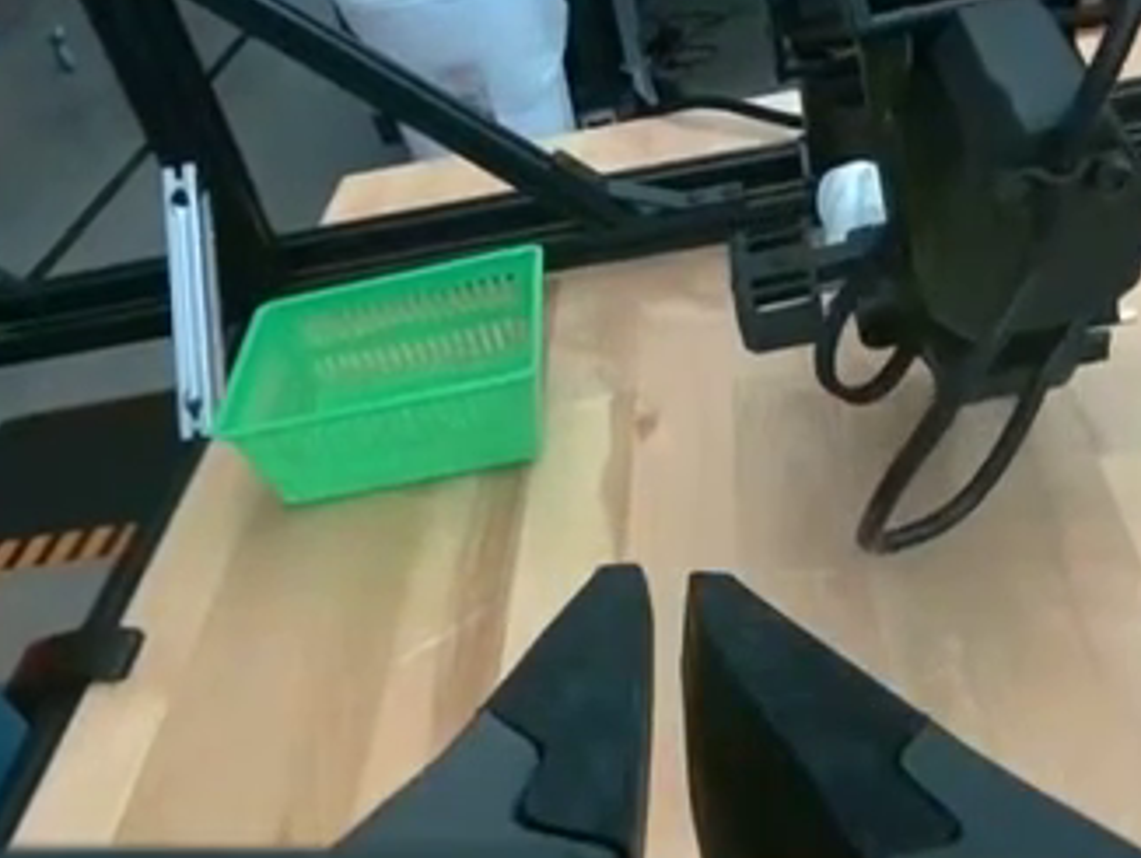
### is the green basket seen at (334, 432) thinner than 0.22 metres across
Yes.

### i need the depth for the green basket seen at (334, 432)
50.7 centimetres.

